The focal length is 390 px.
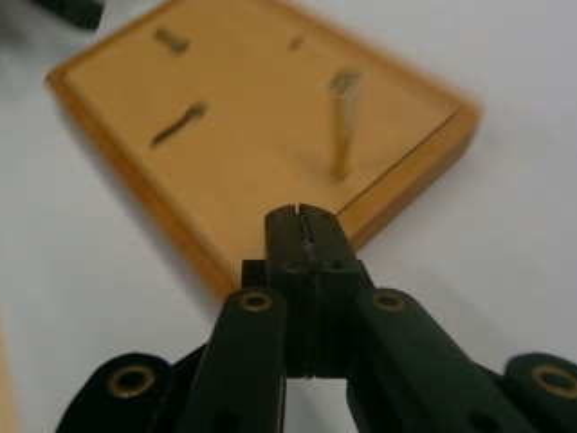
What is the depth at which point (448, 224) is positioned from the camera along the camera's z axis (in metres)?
0.153

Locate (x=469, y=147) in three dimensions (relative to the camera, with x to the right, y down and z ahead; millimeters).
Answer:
(76, -29, 169)

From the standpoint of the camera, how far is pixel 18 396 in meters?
0.135

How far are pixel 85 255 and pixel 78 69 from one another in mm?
108

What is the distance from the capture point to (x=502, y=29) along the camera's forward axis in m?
0.200

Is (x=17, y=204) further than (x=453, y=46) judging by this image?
No

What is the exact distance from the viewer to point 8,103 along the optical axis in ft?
0.696

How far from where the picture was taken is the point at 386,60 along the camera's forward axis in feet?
0.597

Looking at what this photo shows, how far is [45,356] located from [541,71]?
0.789 ft

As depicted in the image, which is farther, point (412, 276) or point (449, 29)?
point (449, 29)

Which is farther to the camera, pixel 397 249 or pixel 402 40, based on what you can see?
pixel 402 40

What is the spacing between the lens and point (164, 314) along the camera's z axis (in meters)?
0.146

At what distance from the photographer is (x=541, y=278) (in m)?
0.139

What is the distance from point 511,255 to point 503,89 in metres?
0.082

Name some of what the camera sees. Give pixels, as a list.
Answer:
- wooden board (262, 136)

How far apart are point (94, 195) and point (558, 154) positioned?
7.81 inches

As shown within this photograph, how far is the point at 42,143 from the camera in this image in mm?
195

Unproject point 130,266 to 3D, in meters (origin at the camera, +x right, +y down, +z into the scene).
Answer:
(-0.065, 0.020, 0.157)
